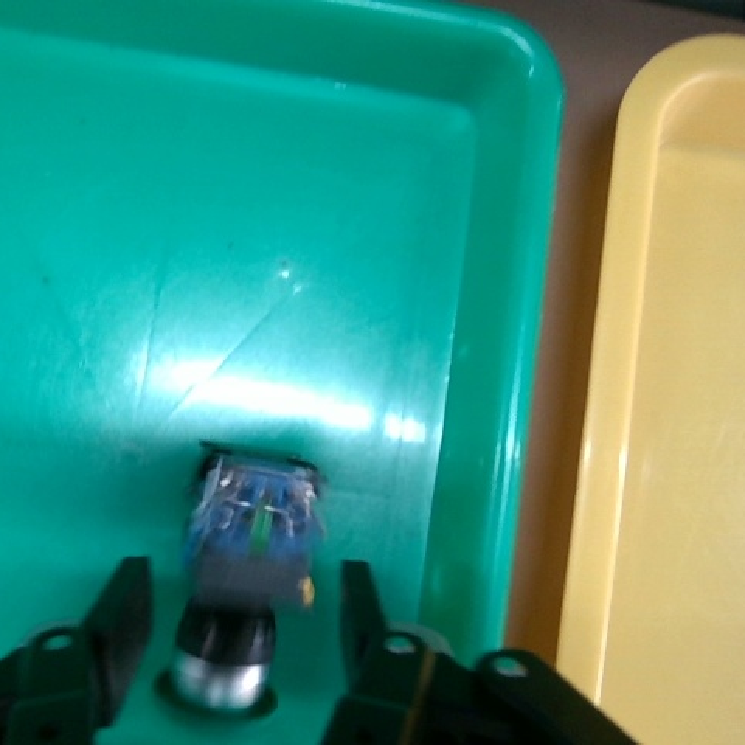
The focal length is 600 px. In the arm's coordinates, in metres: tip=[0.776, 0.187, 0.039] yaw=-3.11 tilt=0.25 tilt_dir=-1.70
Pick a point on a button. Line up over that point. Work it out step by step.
Button: at (252, 536)
Where the gripper would land: (248, 593)
Offset right in the picture ≈ 0.002 m
Offset up in the picture ≈ 0.016 m
Picture right, in the arm's axes = (cos(yaw), sin(yaw)) = (cos(-3.11), sin(-3.11)) = (-1.000, -0.032)
Picture up, in the arm's axes = (-sin(yaw), cos(yaw)) = (0.032, -1.000)
Move = offset right × picture right + offset up × picture up = 0.002 × (-1.000, -0.032) + 0.016 × (0.032, -1.000) = (-0.001, -0.016) m
Goal = tip + move = (0.776, 0.187) + (-0.001, -0.016) = (0.775, 0.171) m
Length of the move = √((-0.001)² + (-0.016)²) = 0.016 m
Lined up before moving (within 0.02 m)? 0.016 < 0.02, so yes
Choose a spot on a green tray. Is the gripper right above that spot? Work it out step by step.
Green tray: at (22, 235)
Where the gripper would land: (248, 593)
Offset right in the picture ≈ -0.078 m
Offset up in the picture ≈ 0.115 m
Picture right, in the arm's axes = (cos(yaw), sin(yaw)) = (cos(-3.11), sin(-3.11)) = (-1.000, -0.032)
Picture up, in the arm's axes = (-sin(yaw), cos(yaw)) = (0.032, -1.000)
Move = offset right × picture right + offset up × picture up = -0.078 × (-1.000, -0.032) + 0.115 × (0.032, -1.000) = (0.082, -0.113) m
Goal = tip + move = (0.776, 0.187) + (0.082, -0.113) = (0.858, 0.074) m
Length of the move = √(0.082² + (-0.113)²) = 0.140 m
Lined up (within 0.02 m)? 0.140 ≥ 0.02, so no
